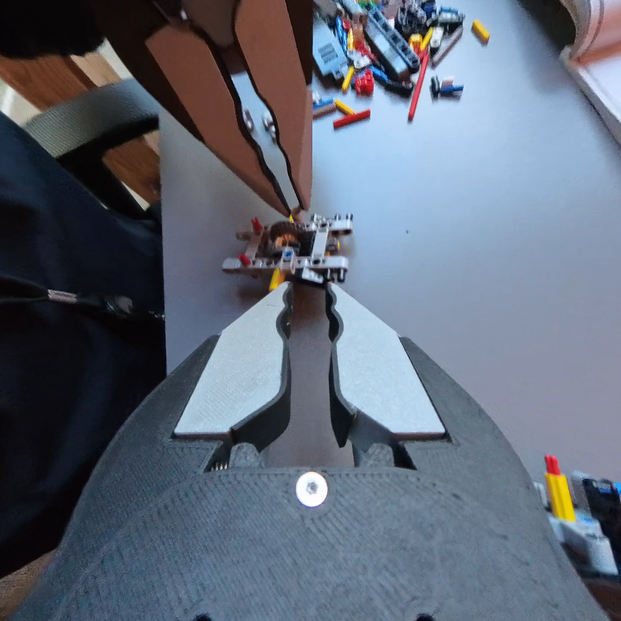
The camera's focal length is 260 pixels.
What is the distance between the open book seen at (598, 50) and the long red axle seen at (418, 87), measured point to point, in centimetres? Approximately 11.8 cm
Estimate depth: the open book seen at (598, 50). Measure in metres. Approximately 0.182 m
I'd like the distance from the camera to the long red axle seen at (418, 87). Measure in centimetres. Approximately 20.6 cm
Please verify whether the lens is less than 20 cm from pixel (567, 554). Yes
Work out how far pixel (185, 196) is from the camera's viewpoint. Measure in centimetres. Approximately 23.5 cm
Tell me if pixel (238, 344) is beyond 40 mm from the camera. Yes
